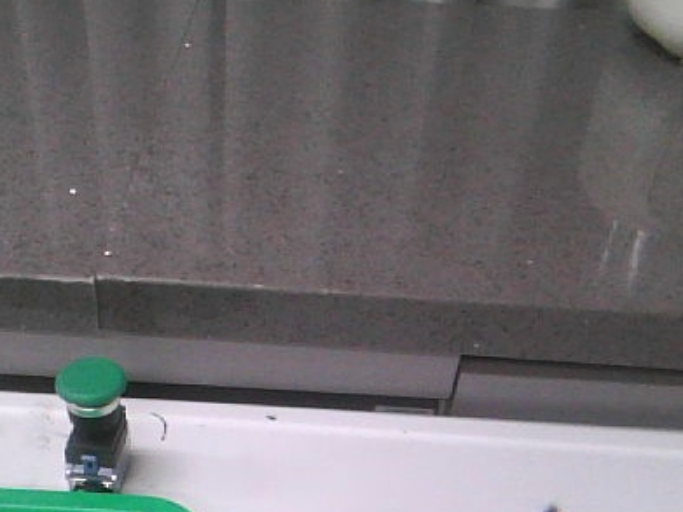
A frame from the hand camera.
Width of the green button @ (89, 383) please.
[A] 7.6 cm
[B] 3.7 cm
[B]
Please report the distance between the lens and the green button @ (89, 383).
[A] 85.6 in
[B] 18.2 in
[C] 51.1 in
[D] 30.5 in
[B]
